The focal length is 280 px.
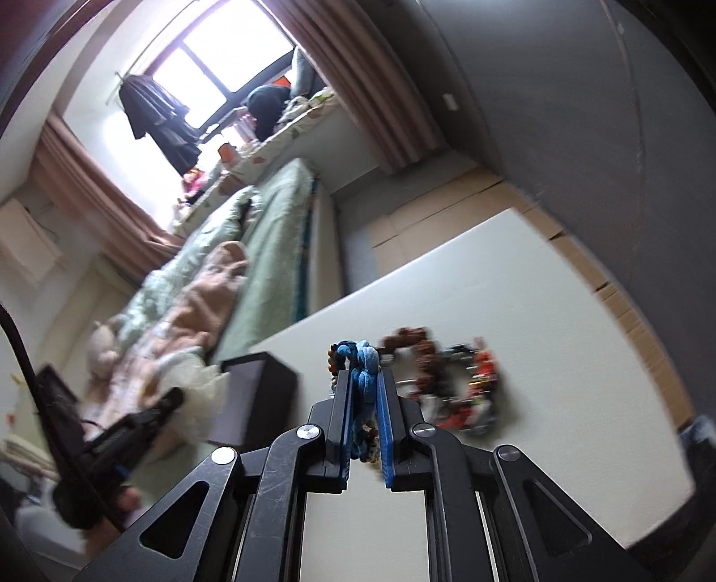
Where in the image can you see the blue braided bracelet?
(361, 358)

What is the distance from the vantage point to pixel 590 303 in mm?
174

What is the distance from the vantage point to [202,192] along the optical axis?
1.91 metres

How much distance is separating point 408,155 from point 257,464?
66.03 inches

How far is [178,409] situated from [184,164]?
224.7 cm

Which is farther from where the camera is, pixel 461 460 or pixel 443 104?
pixel 443 104

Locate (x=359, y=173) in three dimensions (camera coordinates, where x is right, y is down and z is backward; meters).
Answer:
(-0.017, -0.867, -1.635)

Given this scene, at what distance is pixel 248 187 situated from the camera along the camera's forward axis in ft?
3.52

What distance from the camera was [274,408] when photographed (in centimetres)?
27.5

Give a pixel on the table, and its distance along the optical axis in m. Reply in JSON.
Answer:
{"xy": [515, 287], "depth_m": 0.233}

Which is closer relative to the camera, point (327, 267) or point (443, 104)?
point (327, 267)

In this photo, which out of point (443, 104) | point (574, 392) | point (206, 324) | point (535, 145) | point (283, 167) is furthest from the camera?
point (283, 167)

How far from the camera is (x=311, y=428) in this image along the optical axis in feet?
0.25

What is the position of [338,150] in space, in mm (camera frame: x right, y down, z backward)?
(-148, -967, -1494)

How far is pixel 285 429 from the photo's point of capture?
280 mm

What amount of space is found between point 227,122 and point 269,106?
33.6cm

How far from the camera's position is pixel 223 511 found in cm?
4.5

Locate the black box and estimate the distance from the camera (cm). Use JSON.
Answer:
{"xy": [257, 394], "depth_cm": 26.1}

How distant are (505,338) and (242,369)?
29.7 cm

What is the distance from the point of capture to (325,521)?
19.2 centimetres
